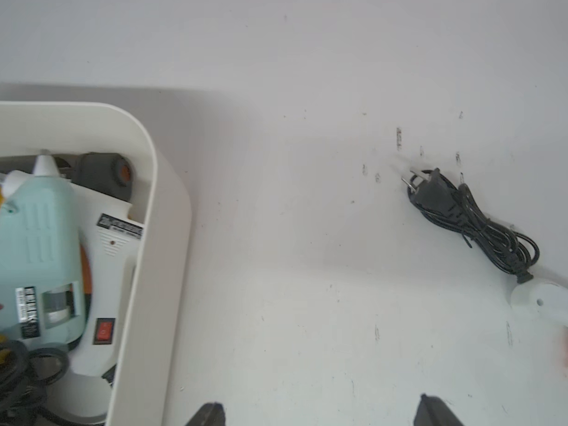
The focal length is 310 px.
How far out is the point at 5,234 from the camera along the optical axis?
190mm

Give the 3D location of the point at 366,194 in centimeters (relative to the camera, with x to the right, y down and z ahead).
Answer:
(6.9, -1.4, 26.0)

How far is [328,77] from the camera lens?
296 millimetres

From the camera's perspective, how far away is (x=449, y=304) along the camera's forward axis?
23.4cm

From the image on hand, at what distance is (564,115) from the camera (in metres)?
0.280

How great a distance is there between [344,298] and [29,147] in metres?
0.267

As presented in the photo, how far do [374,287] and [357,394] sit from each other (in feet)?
0.236

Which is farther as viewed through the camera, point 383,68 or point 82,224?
point 383,68

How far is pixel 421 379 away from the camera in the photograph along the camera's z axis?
0.720 ft

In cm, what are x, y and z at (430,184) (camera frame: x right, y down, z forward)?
(11.7, -2.1, 24.9)

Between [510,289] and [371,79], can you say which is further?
[371,79]

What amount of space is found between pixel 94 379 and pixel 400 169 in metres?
0.282

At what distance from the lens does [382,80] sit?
294mm

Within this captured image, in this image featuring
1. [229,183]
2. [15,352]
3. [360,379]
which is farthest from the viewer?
[229,183]

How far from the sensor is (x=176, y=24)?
1.044ft

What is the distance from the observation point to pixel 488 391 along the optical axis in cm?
21.6

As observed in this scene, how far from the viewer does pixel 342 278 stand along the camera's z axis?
24.1cm

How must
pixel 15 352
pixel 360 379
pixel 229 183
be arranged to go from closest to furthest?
1. pixel 15 352
2. pixel 360 379
3. pixel 229 183

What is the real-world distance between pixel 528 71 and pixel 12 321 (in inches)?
17.46

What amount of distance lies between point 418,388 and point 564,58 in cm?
31.4

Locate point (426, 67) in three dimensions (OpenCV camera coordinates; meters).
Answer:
(0.134, -0.127, 0.298)

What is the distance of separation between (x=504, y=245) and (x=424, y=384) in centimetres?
11.5
